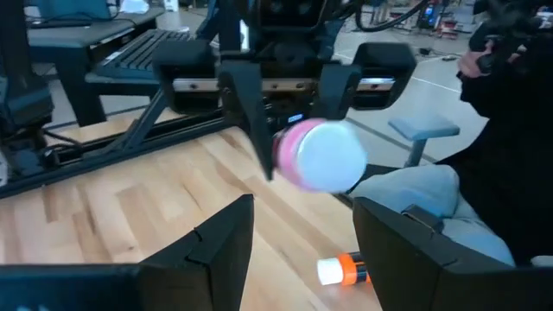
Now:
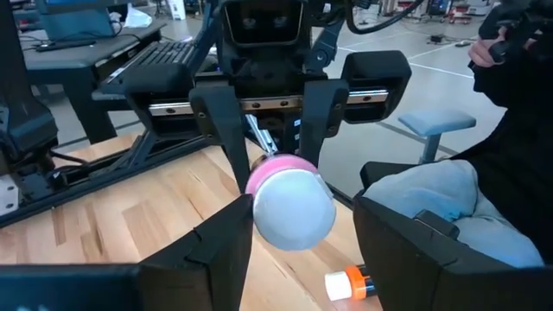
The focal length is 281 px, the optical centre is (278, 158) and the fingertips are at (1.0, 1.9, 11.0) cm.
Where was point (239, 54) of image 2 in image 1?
[263, 36]
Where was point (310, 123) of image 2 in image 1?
[325, 103]
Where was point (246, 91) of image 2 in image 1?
[267, 71]
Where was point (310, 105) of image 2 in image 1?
[326, 87]
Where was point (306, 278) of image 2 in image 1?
[298, 263]
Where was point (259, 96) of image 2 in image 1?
[278, 77]
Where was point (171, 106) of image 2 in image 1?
[196, 81]
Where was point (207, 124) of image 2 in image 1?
[231, 100]
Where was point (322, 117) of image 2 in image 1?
[336, 98]
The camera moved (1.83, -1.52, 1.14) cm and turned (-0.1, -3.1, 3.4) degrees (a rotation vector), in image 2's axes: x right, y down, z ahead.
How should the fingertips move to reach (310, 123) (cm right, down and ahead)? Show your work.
Match in image 1: (325, 103)
Lens distortion: small
Without the rotation = (325, 103) rotated by (0.1, 3.1, -3.4) degrees = (337, 99)
Parallax in x = 337 − 310 = 27 px
Pixels from centre = 337 − 278 = 59 px
Depth = (focal length × move right − pixels from centre × move ahead) / parallax = (281 × 1.83 − 59 × 1.14) / 27 = (514.23 − 67.26) / 27 = 446.97 / 27 = 16.6 cm
Right of the camera = (x − centre x) × depth / focal length = (310 − 278) × 16.6 / 281 = 1.9 cm
Down from the camera = (y − centre y) × depth / focal length = (123 − 158) × 16.6 / 281 = -2.1 cm
Offset = (right, down, depth) − fingertips = (1.9, -2.1, 16.6) − (1.0, 1.9, 11.0) = (0.9, -4.0, 5.6) cm
Between the fingers? no
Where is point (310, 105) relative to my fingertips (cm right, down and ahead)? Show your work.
Match in image 1: (326, 87)
Lens distortion: small
Without the rotation = (326, 87) rotated by (0.1, 3.1, -3.4) degrees = (337, 83)
Parallax in x = 337 − 310 = 27 px
Pixels from centre = 337 − 278 = 59 px
Depth = (focal length × move right − pixels from centre × move ahead) / parallax = (281 × 1.83 − 59 × 1.14) / 27 = (514.23 − 67.26) / 27 = 446.97 / 27 = 16.6 cm
Right of the camera = (x − centre x) × depth / focal length = (310 − 278) × 16.6 / 281 = 1.9 cm
Down from the camera = (y − centre y) × depth / focal length = (105 − 158) × 16.6 / 281 = -3.1 cm
Offset = (right, down, depth) − fingertips = (1.9, -3.1, 16.6) − (1.0, 1.9, 11.0) = (0.9, -5.0, 5.6) cm
Between the fingers? no
